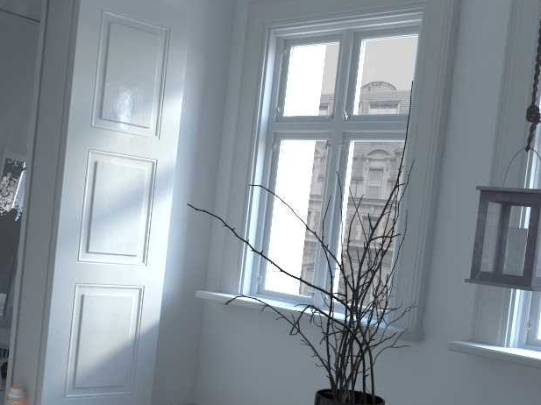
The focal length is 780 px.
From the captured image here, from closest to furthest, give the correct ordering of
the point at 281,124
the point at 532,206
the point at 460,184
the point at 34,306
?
the point at 532,206 < the point at 460,184 < the point at 34,306 < the point at 281,124

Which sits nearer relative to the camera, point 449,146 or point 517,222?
point 517,222

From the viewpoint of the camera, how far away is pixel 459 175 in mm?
3813

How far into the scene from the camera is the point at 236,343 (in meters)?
4.72

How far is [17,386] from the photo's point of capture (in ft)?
13.8

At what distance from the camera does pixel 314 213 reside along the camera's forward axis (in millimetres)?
4508

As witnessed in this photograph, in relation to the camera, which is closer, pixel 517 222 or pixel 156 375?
pixel 517 222

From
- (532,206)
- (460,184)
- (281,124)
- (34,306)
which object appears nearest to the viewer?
(532,206)

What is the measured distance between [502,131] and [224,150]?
1902 millimetres

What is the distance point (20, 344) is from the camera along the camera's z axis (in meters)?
4.23

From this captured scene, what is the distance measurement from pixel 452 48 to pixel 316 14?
0.90 metres

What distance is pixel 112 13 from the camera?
13.9 feet

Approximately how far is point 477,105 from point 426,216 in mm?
582

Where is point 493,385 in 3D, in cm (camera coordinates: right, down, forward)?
(104, 85, 357)

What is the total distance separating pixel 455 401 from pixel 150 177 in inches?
80.7

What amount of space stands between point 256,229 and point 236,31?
4.13 ft

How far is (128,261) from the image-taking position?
4.34 m

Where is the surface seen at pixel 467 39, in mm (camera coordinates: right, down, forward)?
(965, -796, 3865)

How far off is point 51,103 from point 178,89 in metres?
0.71

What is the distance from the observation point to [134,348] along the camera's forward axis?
14.4 ft

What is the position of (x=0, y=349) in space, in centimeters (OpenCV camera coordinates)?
(-171, 93, 489)

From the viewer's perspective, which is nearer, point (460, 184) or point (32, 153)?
point (460, 184)

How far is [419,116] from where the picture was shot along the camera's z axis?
393 cm
